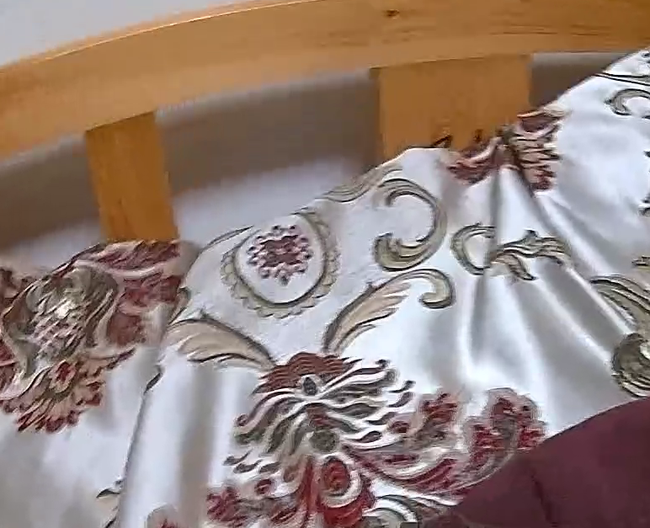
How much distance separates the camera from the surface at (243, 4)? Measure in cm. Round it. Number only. 38
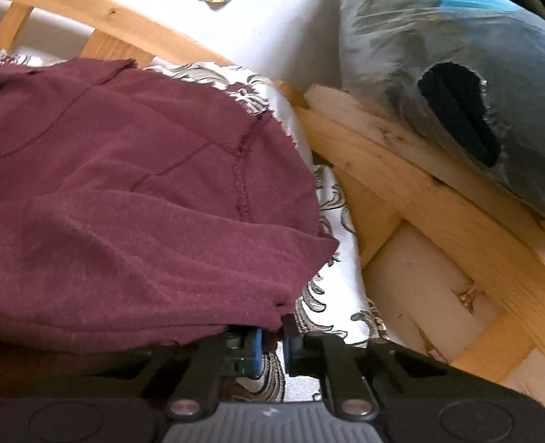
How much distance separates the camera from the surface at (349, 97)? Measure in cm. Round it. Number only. 45
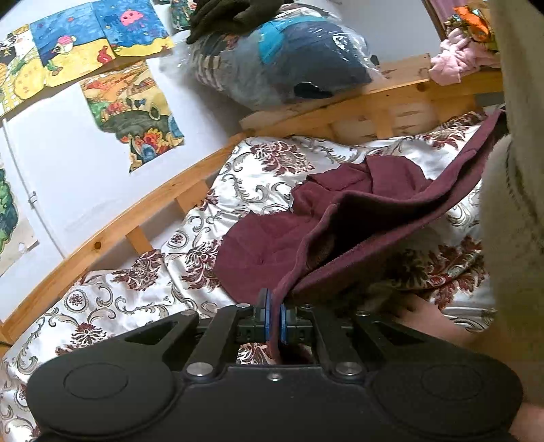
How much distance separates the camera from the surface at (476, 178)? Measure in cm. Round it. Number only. 15
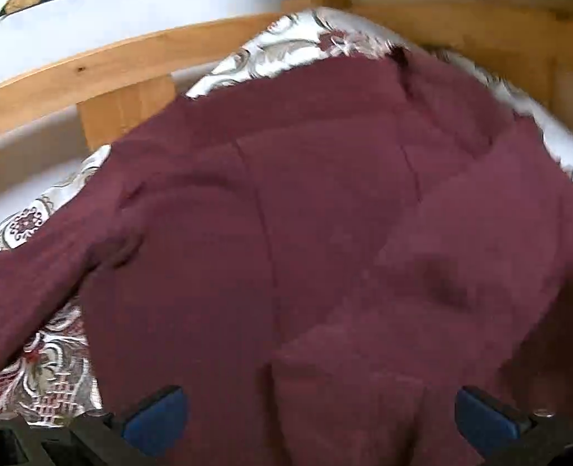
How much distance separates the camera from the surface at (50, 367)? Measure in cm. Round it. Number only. 22
